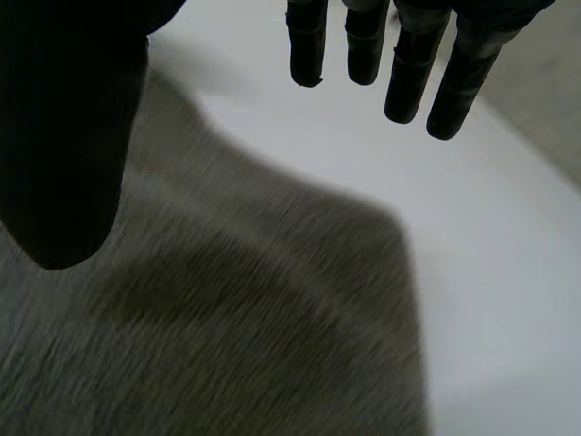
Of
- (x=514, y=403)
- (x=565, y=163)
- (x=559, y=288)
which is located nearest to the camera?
(x=514, y=403)

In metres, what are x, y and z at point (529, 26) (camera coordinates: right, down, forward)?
(0.378, -0.302, 0.578)

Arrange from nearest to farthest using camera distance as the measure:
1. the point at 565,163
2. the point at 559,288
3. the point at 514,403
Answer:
the point at 514,403 < the point at 559,288 < the point at 565,163

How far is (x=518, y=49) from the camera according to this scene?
0.59 metres

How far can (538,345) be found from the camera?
0.950ft

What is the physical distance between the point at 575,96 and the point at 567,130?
48mm

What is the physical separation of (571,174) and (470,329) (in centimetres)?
40.1

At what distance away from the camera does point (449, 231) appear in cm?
35.8

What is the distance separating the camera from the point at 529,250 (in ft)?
1.25

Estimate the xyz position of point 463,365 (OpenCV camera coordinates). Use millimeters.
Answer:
(116, 99, 249)

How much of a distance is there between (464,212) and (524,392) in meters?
0.19

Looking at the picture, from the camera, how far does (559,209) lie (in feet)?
1.53

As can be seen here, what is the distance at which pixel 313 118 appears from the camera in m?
0.40

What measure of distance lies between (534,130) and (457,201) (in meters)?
0.29

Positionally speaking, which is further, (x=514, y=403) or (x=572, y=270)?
(x=572, y=270)

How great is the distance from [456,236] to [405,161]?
10.9cm

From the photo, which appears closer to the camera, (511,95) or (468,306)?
(468,306)

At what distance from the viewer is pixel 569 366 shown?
0.28 meters

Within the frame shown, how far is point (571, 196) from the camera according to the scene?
1.655 ft

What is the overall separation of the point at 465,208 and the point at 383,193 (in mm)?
105

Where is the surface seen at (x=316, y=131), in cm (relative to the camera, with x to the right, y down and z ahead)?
(2.7, -9.0, 38.7)

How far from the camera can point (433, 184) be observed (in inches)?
16.04

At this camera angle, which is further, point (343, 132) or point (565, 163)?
point (565, 163)
